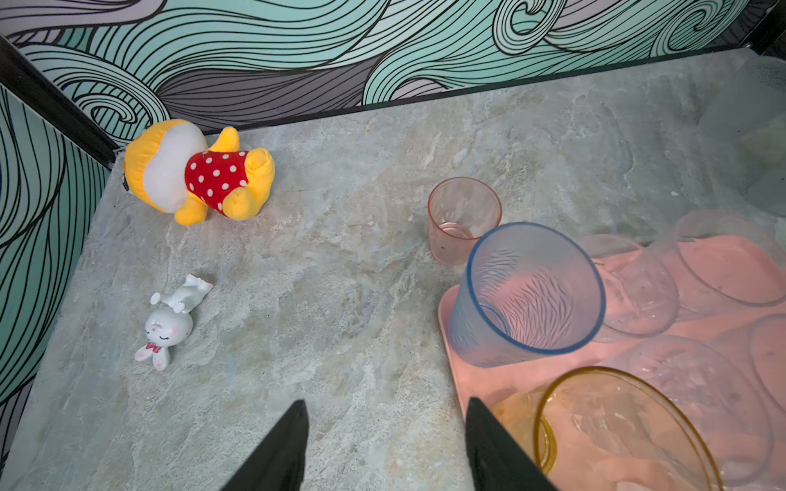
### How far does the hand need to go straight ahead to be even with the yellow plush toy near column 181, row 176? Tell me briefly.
29 cm or so.

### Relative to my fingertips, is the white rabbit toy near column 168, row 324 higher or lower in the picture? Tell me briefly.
In the picture, the white rabbit toy near column 168, row 324 appears higher than the fingertips.

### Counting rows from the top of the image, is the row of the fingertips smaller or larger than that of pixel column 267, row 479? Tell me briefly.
The row number is smaller for the fingertips.

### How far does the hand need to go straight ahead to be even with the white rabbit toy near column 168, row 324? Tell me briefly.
17 cm or so.

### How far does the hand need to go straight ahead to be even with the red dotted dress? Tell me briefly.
29 cm or so.

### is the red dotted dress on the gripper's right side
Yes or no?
No

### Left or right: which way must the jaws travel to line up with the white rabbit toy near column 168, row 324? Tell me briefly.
Left, as far as I can tell.

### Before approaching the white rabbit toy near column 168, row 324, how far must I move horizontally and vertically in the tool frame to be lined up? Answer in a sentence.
The gripper should go 23 cm to the left and 11 cm down.

